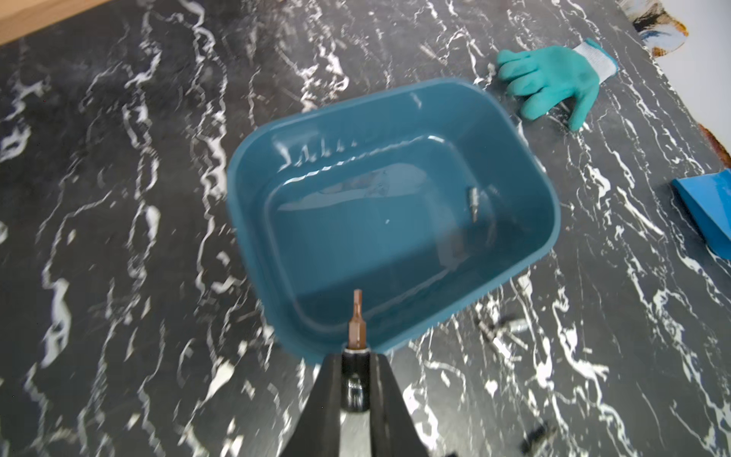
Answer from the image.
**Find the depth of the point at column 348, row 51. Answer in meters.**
Depth: 0.309 m.

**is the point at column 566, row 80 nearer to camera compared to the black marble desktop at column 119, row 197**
No.

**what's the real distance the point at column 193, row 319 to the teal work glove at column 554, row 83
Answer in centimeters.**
Roughly 48.0 cm.

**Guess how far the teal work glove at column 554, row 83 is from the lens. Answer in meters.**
0.340 m.

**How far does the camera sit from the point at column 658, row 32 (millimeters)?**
The camera is 487 mm from the point at column 658, row 32.

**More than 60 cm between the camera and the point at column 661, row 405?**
No.

